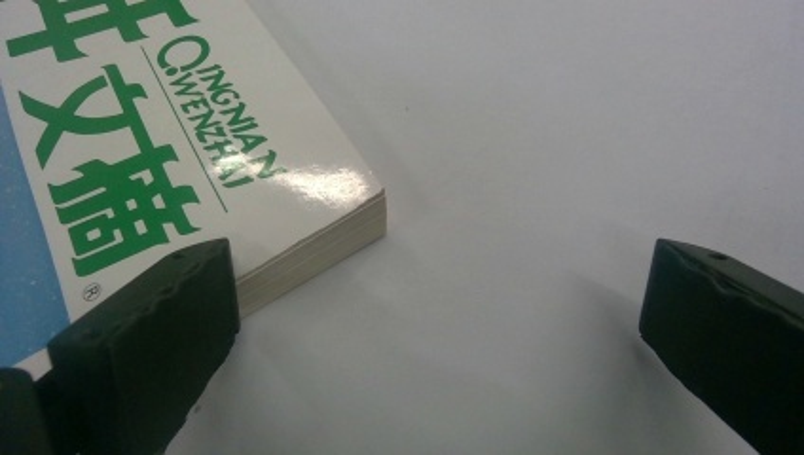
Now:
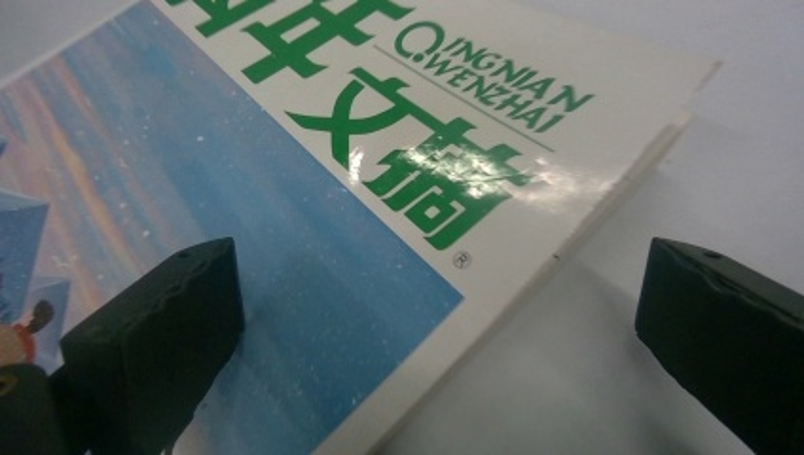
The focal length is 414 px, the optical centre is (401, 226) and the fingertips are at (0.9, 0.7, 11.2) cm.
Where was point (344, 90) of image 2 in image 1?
[87, 83]
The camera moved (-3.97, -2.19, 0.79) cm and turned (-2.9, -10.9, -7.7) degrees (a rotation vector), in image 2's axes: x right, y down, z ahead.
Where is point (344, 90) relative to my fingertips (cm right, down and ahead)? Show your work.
In image 1: (87, 83)
Lens distortion: small
Corrected for the turn = (87, 83) rotated by (2.9, 10.9, 7.7) degrees = (212, 44)
Shift in x = 212 - 344 = -132 px
Pixels from centre = 212 - 401 = -189 px
Depth = (focal length × move right - pixels from centre × move ahead) / shift = (414 × (-3.97) - (-189) × 0.79) / (-132) = (-1643.58 - (-149.31)) / (-132) = -1494.27 / (-132) = 11.3 cm
Right of the camera = (x - centre x) × depth / focal length = (344 - 401) × 11.3 / 414 = -1.6 cm
Down from the camera = (y - centre y) × depth / focal length = (90 - 226) × 11.3 / 414 = -3.7 cm
From the fingertips = (right, down, depth) - fingertips = (-1.6, -3.7, 11.3) - (0.9, 0.7, 11.2) = (-2.5, -4.4, 0.1) cm
Between the fingers? no
